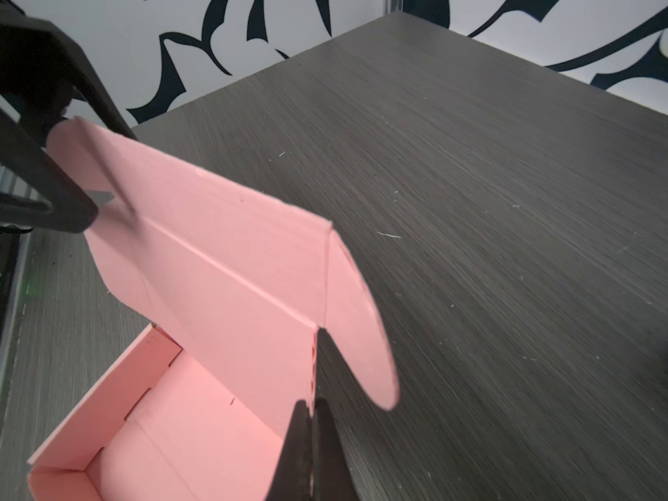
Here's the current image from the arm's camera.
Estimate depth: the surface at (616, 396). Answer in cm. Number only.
19.6
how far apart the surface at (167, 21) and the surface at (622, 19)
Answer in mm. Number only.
645
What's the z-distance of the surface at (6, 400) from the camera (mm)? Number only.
226
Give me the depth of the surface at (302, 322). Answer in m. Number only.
0.094
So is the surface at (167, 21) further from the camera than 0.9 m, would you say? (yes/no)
No.
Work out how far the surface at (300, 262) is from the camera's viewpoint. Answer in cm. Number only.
7.9
